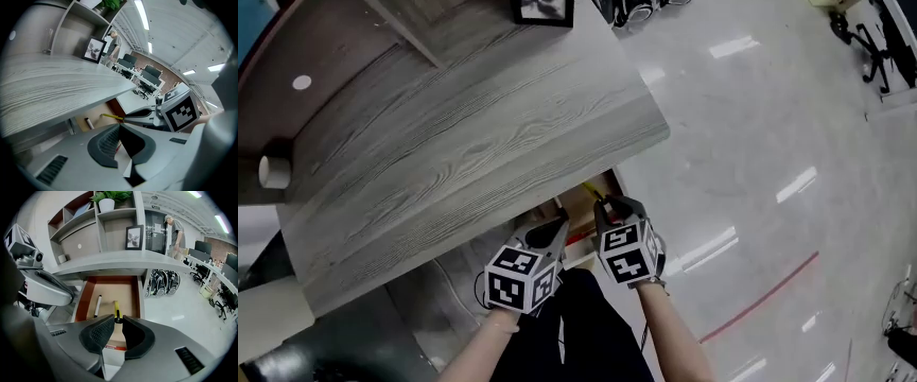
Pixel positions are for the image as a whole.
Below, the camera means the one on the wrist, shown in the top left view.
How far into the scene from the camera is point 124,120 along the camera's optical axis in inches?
6.64

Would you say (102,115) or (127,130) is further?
(102,115)

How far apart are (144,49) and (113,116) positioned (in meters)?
4.954

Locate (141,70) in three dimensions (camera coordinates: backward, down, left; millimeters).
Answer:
(-2090, -957, -960)

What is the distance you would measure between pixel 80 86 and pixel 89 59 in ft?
1.011

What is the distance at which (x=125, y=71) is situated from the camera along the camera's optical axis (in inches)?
109.95

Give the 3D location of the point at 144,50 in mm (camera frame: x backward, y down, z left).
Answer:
(-3383, -3301, -2009)

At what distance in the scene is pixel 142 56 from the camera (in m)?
3.946

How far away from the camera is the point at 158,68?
11.845 ft

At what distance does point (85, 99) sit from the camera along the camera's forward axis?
0.063 metres

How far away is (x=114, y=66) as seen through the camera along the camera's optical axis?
3.288 meters

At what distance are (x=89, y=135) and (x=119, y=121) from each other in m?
0.222

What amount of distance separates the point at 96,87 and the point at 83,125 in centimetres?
13.8

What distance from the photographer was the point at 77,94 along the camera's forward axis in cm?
6.4

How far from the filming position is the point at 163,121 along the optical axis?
0.087 m

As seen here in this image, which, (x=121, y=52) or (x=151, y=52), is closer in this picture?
(x=151, y=52)

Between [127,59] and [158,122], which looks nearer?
[158,122]
